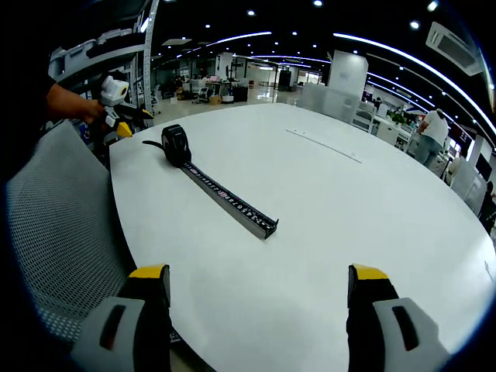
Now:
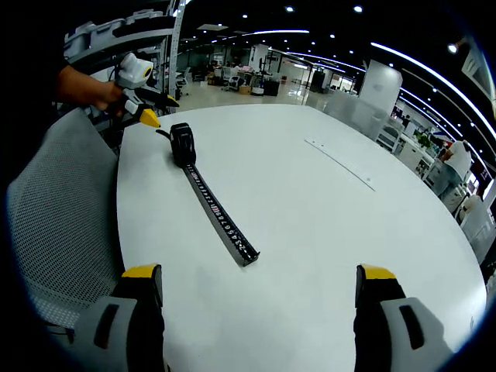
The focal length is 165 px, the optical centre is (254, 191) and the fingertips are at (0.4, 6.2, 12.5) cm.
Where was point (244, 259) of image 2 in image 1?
[265, 230]
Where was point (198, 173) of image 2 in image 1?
[196, 168]
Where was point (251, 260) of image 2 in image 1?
[271, 230]
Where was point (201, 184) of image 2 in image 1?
[203, 176]
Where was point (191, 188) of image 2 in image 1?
[193, 182]
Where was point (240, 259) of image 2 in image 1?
[260, 232]
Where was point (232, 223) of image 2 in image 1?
[243, 202]
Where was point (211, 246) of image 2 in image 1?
[225, 226]
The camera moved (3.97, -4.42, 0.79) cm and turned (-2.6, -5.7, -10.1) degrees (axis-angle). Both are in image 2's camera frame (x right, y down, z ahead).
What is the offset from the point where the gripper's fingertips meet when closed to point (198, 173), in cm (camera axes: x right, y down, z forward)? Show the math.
Same point in image 1: (196, 168)
Lens distortion: small
Corrected for the turn = (196, 168) rotated by (2.6, 5.7, 10.1) degrees = (219, 153)
Disparity in x = 219 - 198 = 21 px
Pixels from centre = 219 - 254 = -35 px
Depth = (focal length * move right - pixels from centre * move ahead) / disparity = (165 * 3.97 - (-35) * 0.79) / 21 = (655.05 - (-27.65)) / 21 = 682.7 / 21 = 32.5 cm
Right of the camera ≈ -11.7 cm
Down from the camera ≈ -3.7 cm
From the fingertips = (right, down, depth) - fingertips = (-11.7, -3.7, 32.5) - (0.4, 6.2, 12.5) = (-12.1, -9.9, 20.0) cm
Is that point where the fingertips would close? no
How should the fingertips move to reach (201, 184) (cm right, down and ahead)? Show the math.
Same point in image 1: (203, 176)
Lens distortion: small
Corrected for the turn = (203, 176) rotated by (2.6, 5.7, 10.1) degrees = (224, 162)
Disparity in x = 224 - 201 = 23 px
Pixels from centre = 224 - 254 = -30 px
Depth = (focal length * move right - pixels from centre * move ahead) / disparity = (165 * 3.97 - (-30) * 0.79) / 23 = (655.05 - (-23.7)) / 23 = 678.75 / 23 = 29.5 cm
Right of the camera ≈ -9.8 cm
Down from the camera ≈ -1.3 cm
From the fingertips = (right, down, depth) - fingertips = (-9.8, -1.3, 29.5) - (0.4, 6.2, 12.5) = (-10.2, -7.5, 17.0) cm
Is that point where the fingertips would close? no
